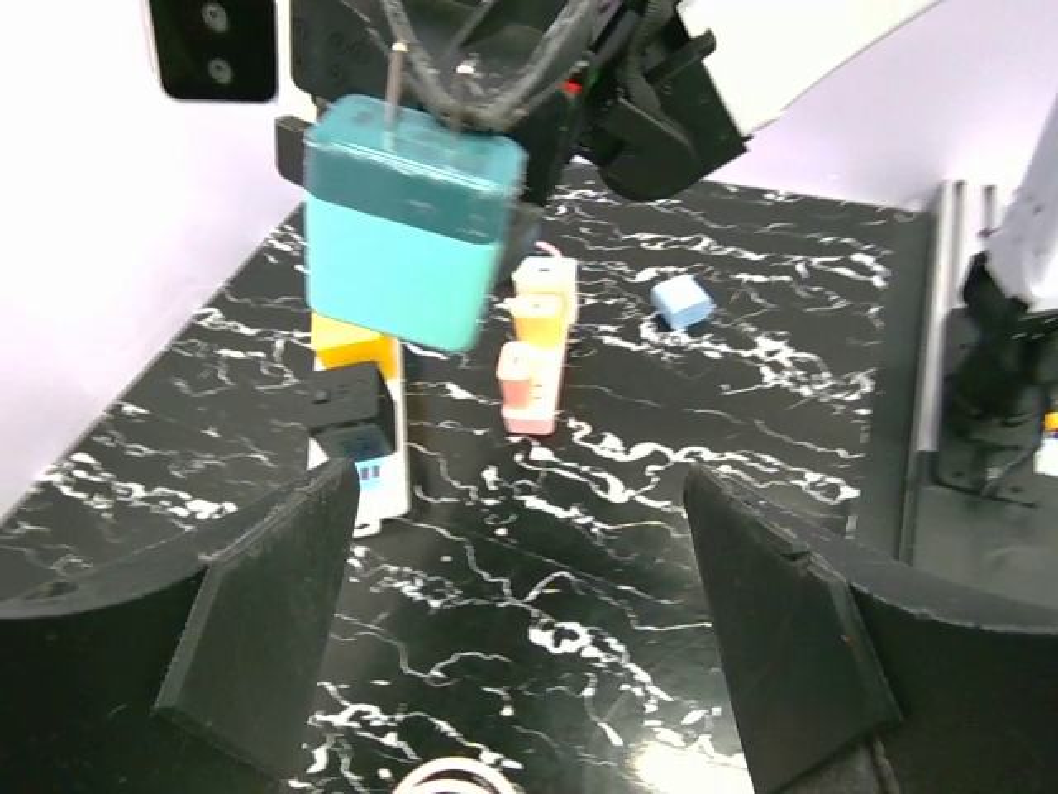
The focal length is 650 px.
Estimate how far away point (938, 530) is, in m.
0.48
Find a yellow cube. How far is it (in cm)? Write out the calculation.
Position in the image: (339, 343)
Edge pixels: (311, 337), (396, 363)
Span in pixels = sqrt((396 - 311)^2 + (363 - 337)^2) = 89 px
Real span ≈ 7.8 cm
Depth = focal length * real span / span in pixels = 650 * 7.8 / 89 = 57.0 cm
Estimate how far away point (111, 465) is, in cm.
61.4
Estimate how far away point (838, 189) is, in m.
0.78
